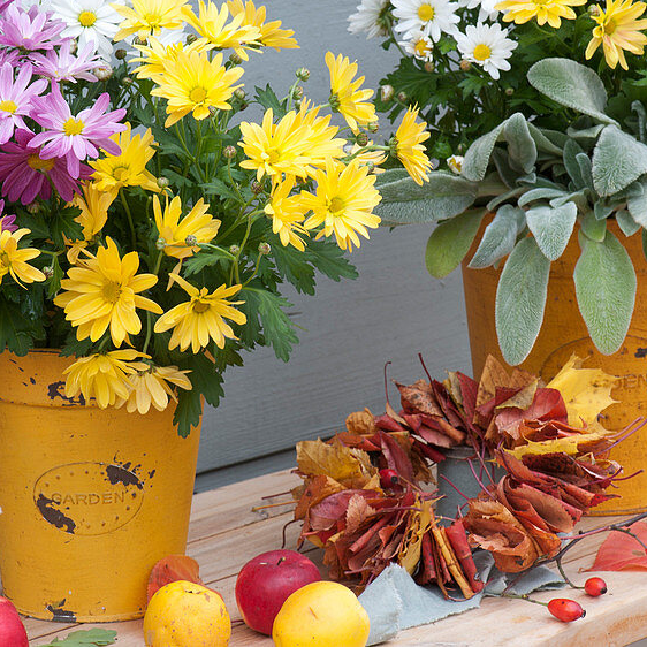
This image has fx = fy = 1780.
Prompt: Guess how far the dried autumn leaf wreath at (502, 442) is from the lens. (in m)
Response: 1.10 m

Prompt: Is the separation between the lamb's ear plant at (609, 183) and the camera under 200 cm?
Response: yes

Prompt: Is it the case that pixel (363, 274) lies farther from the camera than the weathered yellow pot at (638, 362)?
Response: yes

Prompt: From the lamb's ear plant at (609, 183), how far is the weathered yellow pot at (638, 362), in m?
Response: 0.14 m

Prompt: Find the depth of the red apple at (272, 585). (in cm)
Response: 105 cm

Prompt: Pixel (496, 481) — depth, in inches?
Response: 44 in

